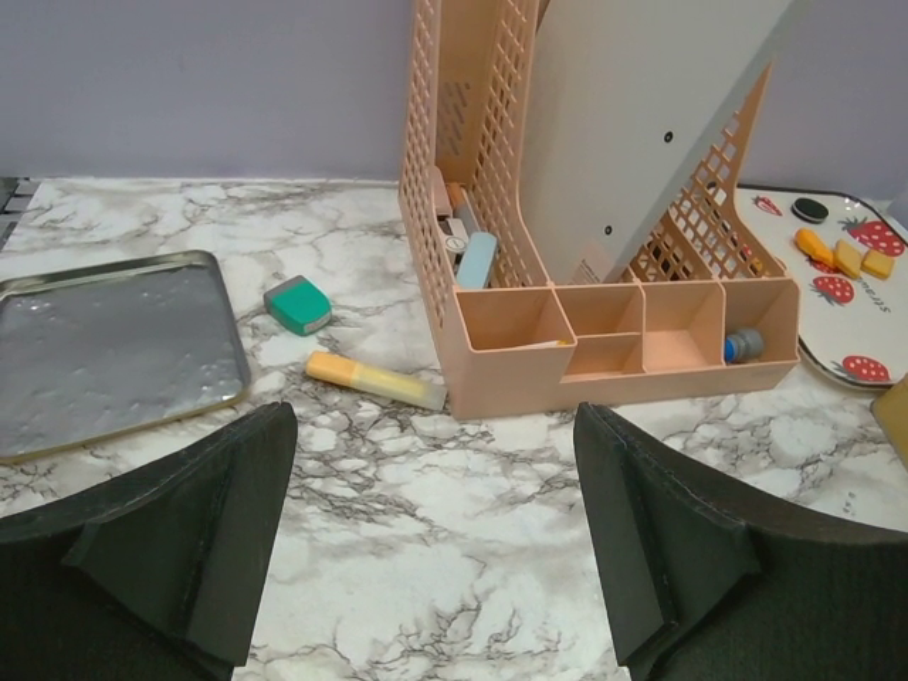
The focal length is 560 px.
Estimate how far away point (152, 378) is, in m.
0.443
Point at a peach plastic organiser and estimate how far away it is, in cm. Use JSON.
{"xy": [707, 263], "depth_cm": 57.4}
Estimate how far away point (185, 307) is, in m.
0.497
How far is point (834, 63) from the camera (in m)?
0.654
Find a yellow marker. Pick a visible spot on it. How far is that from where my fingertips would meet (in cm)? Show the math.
Where the fingertips would meet: at (433, 418), depth: about 14.9 cm
Yellow marker: at (345, 372), depth: about 45.6 cm
Forward = object depth - fingertip depth = 45.6 - 14.9 = 30.7 cm
Right of the fingertips: about -8.6 cm
Down from the fingertips: about 0.2 cm
Distance = sqrt(forward^2 + right^2 + down^2) = sqrt(30.7^2 + (-8.6)^2 + 0.2^2) = 31.9 cm
